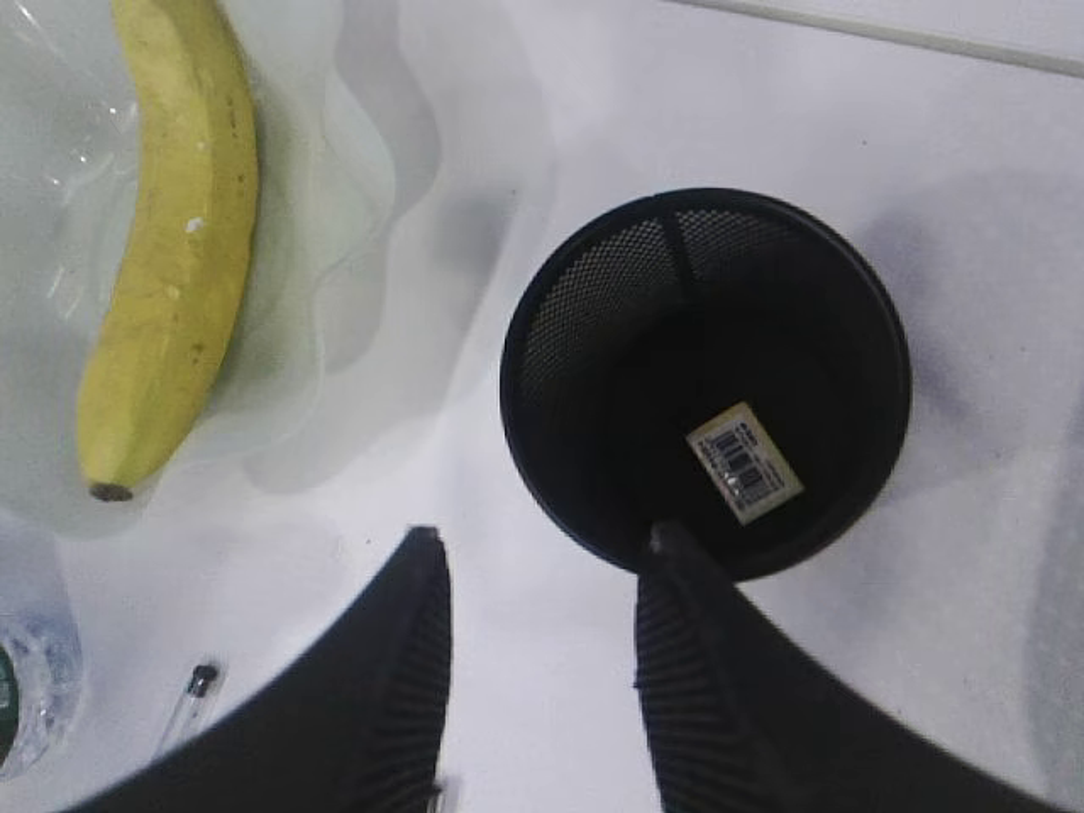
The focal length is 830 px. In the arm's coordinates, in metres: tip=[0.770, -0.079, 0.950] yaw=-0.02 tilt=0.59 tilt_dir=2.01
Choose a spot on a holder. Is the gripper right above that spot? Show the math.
Holder: pixel (593, 305)
Where the gripper would land: (608, 520)
Gap right in the picture ~ -0.009 m
Gap up in the picture ~ 0.052 m
Picture right, in the arm's axes = (cos(yaw), sin(yaw)) = (cos(-0.02), sin(-0.02)) = (1.000, -0.020)
Picture up, in the arm's axes = (-sin(yaw), cos(yaw)) = (0.020, 1.000)
Move = gap right * picture right + gap up * picture up = -0.009 * (1.000, -0.020) + 0.052 * (0.020, 1.000) = (-0.008, 0.052) m
New position = tip + move = (0.770, -0.079) + (-0.008, 0.052) = (0.762, -0.027) m
Length of the move = sqrt((-0.008)**2 + 0.052**2) = 0.053 m
Lined up (within 0.02 m)? 0.053 >= 0.02, so no
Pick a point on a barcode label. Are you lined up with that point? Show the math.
Barcode label: pixel (744, 463)
Where the gripper would land: (608, 520)
Gap right in the picture ~ 0.026 m
Gap up in the picture ~ 0.011 m
Picture right, in the arm's axes = (cos(yaw), sin(yaw)) = (cos(-0.02), sin(-0.02)) = (1.000, -0.020)
Picture up, in the arm's axes = (-sin(yaw), cos(yaw)) = (0.020, 1.000)
Move = gap right * picture right + gap up * picture up = 0.026 * (1.000, -0.020) + 0.011 * (0.020, 1.000) = (0.026, 0.010) m
New position = tip + move = (0.770, -0.079) + (0.026, 0.010) = (0.796, -0.069) m
Length of the move = sqrt(0.026**2 + 0.010**2) = 0.028 m
Lined up (within 0.02 m)? 0.028 >= 0.02, so no
